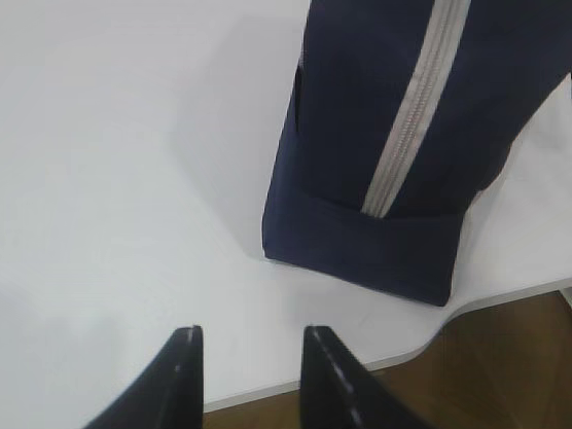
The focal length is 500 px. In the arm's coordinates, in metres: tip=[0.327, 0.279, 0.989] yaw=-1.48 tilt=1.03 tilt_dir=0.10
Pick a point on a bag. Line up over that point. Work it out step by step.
Bag: pixel (415, 95)
Spot straight below the gripper: below the image
Gap right in the image ~ 0.077 m
Gap up in the image ~ 0.147 m
Image right, in the arm's axes = (cos(yaw), sin(yaw)) = (cos(-1.48), sin(-1.48)) = (0.091, -0.996)
Image up, in the arm's axes = (-sin(yaw), cos(yaw)) = (0.996, 0.091)
Move = gap right * image right + gap up * image up = 0.077 * (0.091, -0.996) + 0.147 * (0.996, 0.091) = (0.153, -0.063) m
New position = tip + move = (0.327, 0.279) + (0.153, -0.063) = (0.480, 0.216) m
Distance to move = sqrt(0.153**2 + (-0.063)**2) = 0.165 m
Lined up already (within 0.02 m)? 0.165 >= 0.02, so no
